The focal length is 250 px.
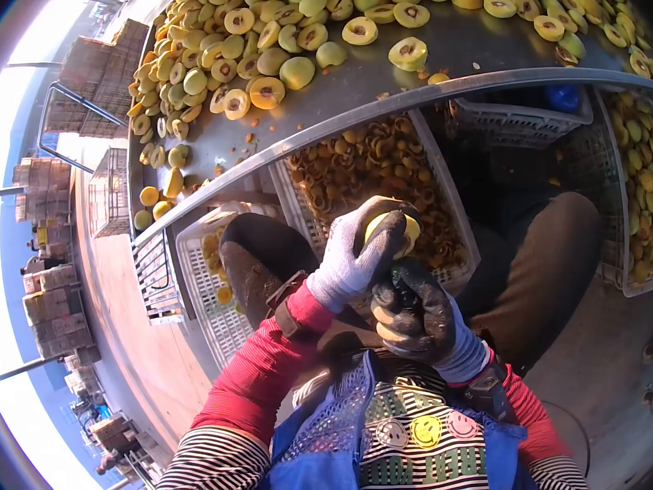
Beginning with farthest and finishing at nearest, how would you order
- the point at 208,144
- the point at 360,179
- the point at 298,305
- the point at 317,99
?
the point at 360,179
the point at 208,144
the point at 317,99
the point at 298,305

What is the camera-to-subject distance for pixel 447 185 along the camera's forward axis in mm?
412

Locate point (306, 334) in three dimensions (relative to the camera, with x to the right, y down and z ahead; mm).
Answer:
(-24, 104, 279)

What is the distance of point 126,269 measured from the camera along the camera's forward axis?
1572mm

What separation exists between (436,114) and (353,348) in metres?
0.69

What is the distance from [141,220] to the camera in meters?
0.55

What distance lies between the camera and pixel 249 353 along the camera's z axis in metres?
0.28

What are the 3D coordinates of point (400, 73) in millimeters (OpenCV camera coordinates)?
(112, -274, 317)

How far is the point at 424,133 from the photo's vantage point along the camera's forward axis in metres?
0.42

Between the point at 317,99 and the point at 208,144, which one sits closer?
the point at 317,99

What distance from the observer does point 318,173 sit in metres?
0.59

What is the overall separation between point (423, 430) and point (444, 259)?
47.2 cm

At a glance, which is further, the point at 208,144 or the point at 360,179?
the point at 360,179

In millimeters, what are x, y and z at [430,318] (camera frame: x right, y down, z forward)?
(99, 70, 217)

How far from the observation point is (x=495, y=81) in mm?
209

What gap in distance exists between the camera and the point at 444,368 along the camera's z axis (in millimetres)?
238

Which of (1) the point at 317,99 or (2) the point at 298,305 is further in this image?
(1) the point at 317,99

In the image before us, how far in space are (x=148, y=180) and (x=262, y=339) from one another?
65.8 centimetres

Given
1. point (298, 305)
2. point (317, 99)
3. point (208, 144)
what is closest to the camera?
point (298, 305)

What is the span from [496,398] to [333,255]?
9.24 inches

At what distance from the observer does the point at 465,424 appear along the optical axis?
0.16 meters

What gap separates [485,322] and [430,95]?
0.30 metres

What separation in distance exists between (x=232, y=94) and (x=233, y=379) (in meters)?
0.47
